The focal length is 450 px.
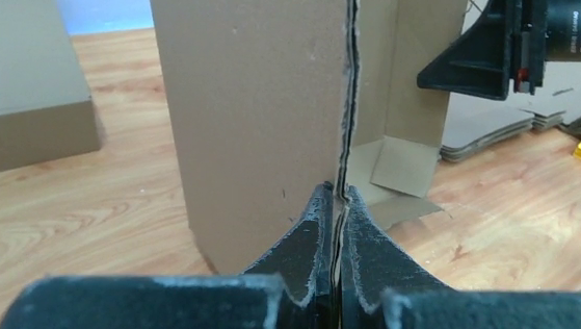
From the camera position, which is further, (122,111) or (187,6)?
(122,111)

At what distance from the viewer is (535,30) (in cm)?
28.9

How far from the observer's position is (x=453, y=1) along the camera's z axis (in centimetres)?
34.8

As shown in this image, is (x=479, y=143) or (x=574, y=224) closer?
(x=574, y=224)

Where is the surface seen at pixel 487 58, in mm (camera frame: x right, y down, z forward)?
(151, -81, 326)

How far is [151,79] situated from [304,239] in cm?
51.0

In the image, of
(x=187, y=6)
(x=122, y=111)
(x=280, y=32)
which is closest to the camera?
(x=280, y=32)

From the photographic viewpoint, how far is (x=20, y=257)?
367 mm

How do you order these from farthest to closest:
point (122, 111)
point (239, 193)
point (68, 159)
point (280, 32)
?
point (122, 111), point (68, 159), point (239, 193), point (280, 32)

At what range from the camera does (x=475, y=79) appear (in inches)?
13.44

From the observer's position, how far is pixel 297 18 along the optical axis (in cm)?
15.3

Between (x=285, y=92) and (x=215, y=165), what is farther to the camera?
(x=215, y=165)

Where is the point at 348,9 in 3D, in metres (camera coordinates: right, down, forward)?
(0.017, -0.046, 0.129)

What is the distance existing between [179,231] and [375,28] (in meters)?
0.24

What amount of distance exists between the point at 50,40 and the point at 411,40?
366mm

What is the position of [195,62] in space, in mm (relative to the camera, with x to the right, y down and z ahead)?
(-49, -54, 241)

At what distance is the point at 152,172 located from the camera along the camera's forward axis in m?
0.45

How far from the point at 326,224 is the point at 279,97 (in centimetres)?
8.8

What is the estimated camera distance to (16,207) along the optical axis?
40.1 cm

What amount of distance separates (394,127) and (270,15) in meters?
0.28

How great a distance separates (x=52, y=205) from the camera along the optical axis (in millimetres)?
407

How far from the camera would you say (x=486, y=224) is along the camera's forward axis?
0.45 m

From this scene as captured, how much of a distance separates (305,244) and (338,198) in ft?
0.12
